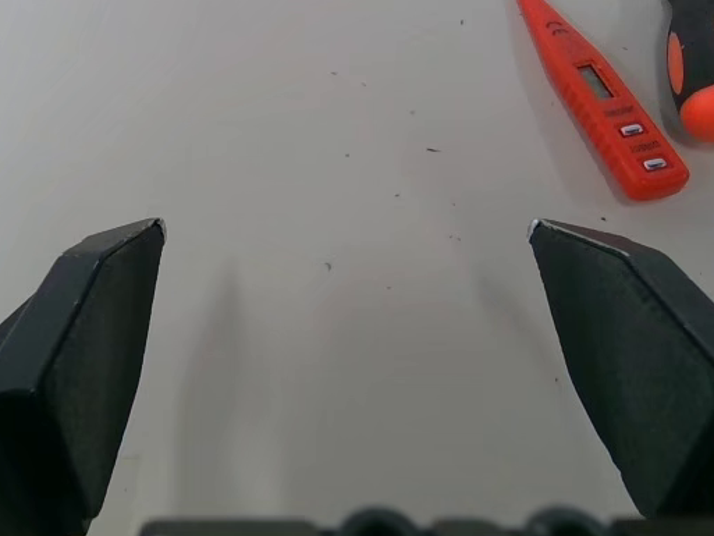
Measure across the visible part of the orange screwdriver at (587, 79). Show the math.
Actual span ~ 1.9 cm
Edge pixels: (563, 98), (609, 64)
Span in the image = sqrt((609 - 563)**2 + (98 - 64)**2) = 57 px
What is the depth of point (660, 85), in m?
0.17
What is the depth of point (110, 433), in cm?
7.4
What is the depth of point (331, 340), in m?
0.15
